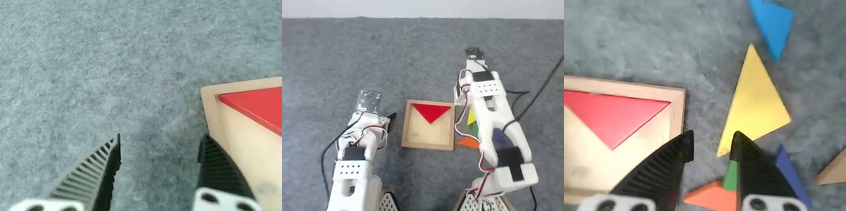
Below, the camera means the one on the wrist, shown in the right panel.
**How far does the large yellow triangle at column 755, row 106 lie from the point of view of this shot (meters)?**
around 0.158 m

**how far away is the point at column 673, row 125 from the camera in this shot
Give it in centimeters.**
around 16.4 cm

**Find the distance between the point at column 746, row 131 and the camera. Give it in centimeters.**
around 16.5 cm

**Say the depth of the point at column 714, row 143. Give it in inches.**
around 6.9 in

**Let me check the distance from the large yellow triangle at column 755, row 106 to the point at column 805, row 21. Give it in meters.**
around 0.071 m

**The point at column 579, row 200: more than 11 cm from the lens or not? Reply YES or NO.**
YES

